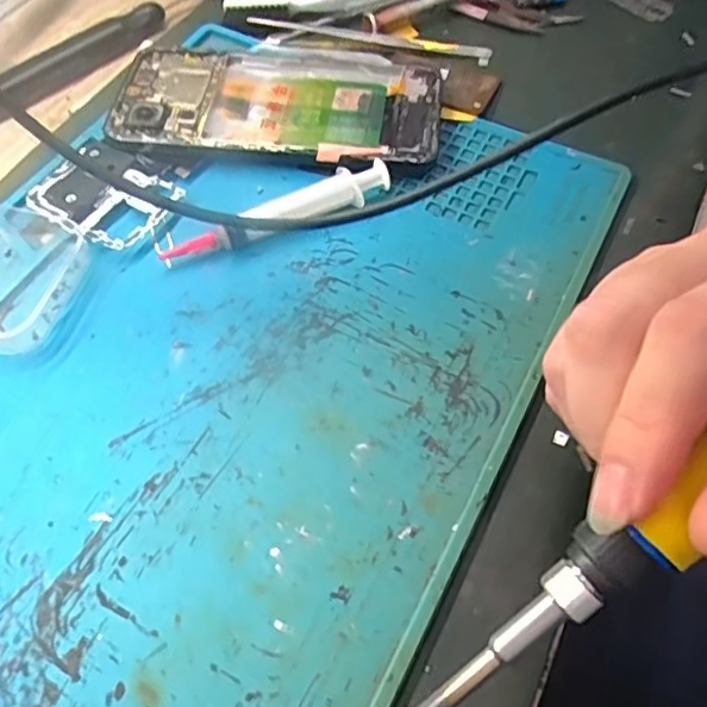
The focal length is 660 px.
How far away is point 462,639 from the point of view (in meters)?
0.209

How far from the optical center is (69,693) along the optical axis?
201 millimetres

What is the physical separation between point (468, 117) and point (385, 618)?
24.4 cm

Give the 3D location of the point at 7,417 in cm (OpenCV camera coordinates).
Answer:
(-13.0, 2.4, 24.9)

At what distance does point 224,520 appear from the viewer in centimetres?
22.9

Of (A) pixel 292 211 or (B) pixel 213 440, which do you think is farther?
(A) pixel 292 211

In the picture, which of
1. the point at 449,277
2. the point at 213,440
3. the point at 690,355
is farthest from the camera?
the point at 449,277

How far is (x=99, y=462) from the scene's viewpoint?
240 mm

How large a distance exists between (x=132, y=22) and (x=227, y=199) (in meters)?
0.142

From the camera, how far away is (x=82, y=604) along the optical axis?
0.703 ft

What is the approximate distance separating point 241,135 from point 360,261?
0.296 feet

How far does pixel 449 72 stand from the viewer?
35.4 centimetres

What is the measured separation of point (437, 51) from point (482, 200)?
0.371ft

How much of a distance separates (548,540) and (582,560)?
0.078 meters

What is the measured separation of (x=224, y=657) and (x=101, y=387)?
0.112 m

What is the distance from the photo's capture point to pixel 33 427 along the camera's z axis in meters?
0.247

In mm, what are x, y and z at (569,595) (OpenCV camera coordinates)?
(50, 56, 153)

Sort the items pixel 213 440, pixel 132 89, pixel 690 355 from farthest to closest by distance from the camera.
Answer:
pixel 132 89 > pixel 213 440 > pixel 690 355

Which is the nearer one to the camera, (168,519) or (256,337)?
(168,519)

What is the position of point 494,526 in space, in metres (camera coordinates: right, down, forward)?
(0.048, 0.059, 0.228)

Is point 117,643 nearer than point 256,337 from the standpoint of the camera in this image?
Yes

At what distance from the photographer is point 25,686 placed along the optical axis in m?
0.202

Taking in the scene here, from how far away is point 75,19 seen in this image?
1.292ft
